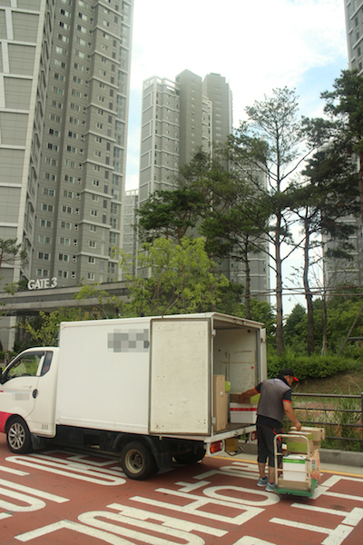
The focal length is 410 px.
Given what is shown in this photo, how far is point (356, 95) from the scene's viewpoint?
1001 inches

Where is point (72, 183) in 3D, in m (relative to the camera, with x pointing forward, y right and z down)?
(71.19, -18.98, -15.51)

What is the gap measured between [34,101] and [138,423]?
57.3 meters

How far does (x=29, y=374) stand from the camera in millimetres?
8625

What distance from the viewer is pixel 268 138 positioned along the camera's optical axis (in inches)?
1146

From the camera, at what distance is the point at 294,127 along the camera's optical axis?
28375mm

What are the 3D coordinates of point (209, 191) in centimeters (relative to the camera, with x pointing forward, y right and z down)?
(3706, 250, -734)

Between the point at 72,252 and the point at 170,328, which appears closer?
the point at 170,328

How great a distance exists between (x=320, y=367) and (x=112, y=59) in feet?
244

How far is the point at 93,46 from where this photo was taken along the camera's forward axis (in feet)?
248

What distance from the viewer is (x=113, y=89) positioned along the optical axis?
77.0 metres

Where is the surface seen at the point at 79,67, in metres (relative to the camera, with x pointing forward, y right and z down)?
(74.50, -18.54, -37.17)

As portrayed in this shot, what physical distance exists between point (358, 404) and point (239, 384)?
340 centimetres

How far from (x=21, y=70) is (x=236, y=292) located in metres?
42.9

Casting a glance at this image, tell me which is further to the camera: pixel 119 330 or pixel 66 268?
pixel 66 268

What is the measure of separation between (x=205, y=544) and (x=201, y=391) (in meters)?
2.01

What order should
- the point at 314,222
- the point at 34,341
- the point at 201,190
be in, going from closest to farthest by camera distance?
1. the point at 314,222
2. the point at 201,190
3. the point at 34,341

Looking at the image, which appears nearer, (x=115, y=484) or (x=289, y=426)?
(x=115, y=484)

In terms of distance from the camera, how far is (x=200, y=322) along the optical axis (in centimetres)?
614

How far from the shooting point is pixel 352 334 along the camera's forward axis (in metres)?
34.6

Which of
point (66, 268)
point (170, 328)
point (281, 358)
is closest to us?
point (170, 328)

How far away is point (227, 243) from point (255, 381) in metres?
24.6

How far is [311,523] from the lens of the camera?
486 cm
